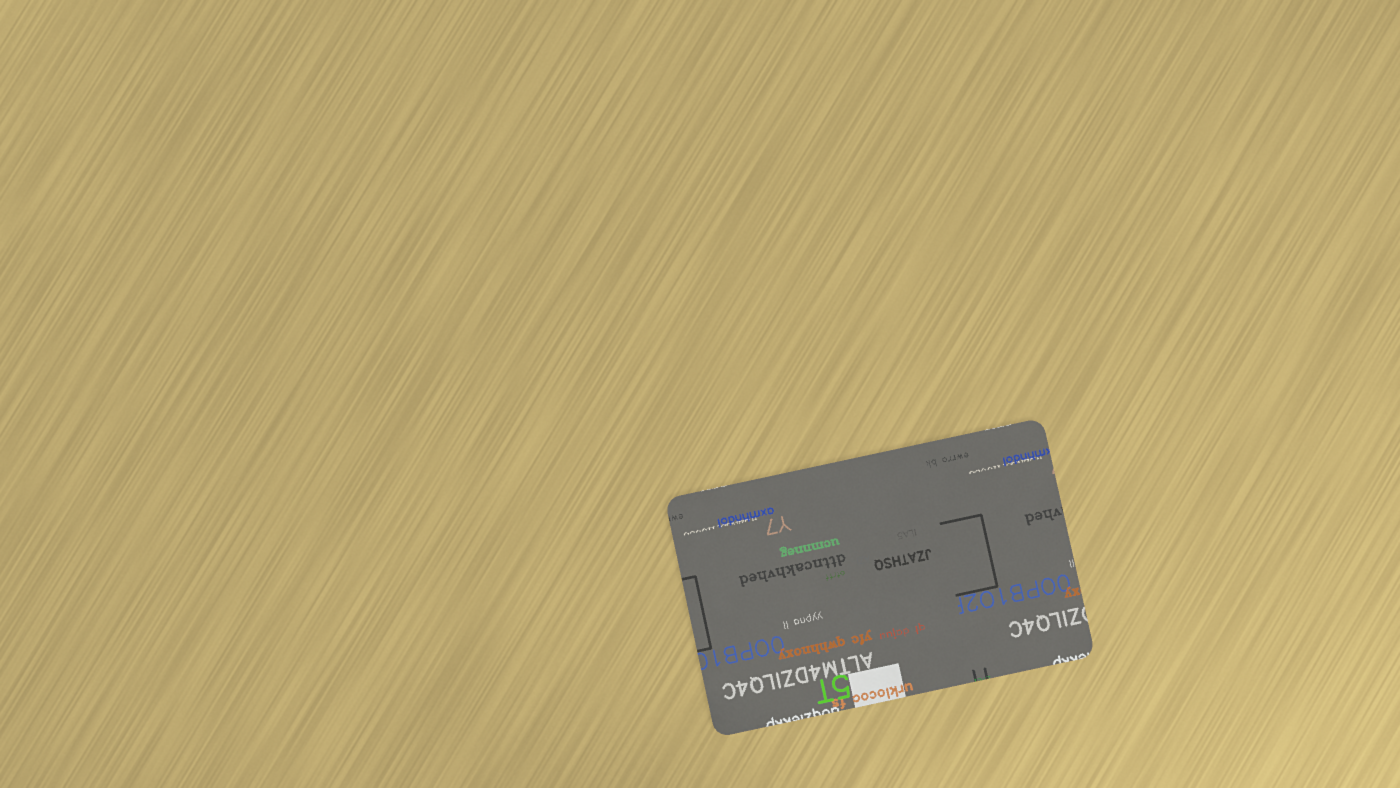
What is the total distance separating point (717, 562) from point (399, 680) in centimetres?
7.5

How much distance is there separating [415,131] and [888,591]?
148 mm

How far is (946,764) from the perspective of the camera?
0.666 meters

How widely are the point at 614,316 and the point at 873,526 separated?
0.244 ft

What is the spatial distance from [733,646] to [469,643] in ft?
0.192

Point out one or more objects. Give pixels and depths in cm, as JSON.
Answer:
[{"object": "card", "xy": [879, 577], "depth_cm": 66.8}]

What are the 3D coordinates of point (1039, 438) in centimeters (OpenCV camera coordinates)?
(7.6, 1.0, 67.0)

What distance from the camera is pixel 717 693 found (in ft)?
2.185

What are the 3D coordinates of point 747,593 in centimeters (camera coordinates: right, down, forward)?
(1.1, 4.4, 66.8)

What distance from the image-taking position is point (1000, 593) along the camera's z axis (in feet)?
2.190

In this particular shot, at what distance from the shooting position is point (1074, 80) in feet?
2.222

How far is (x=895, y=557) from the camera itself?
2.192ft

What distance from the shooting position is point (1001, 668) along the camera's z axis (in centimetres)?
66.6

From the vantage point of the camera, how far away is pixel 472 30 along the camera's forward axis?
2.224 ft

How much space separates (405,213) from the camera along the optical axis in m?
0.675
